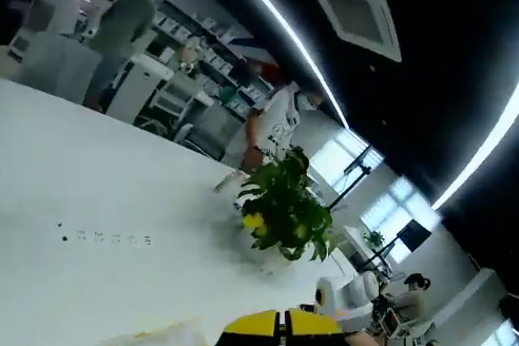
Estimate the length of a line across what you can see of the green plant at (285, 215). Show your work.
Actual size ≈ 29.4 cm
Edge pixels: (265, 166), (301, 255)
Size in the image = √((301 − 265)² + (255 − 166)²) = 96 px
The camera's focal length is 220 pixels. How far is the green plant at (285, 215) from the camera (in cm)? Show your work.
Depth = focal length × actual size / size in the image = 220 × 29.4 / 96 = 67.4 cm
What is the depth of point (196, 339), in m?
0.36
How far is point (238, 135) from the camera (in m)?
1.55
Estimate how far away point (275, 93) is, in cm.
141.6
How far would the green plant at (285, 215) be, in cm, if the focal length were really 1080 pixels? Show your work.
Depth = focal length × actual size / size in the image = 1080 × 29.4 / 96 = 330.8 cm
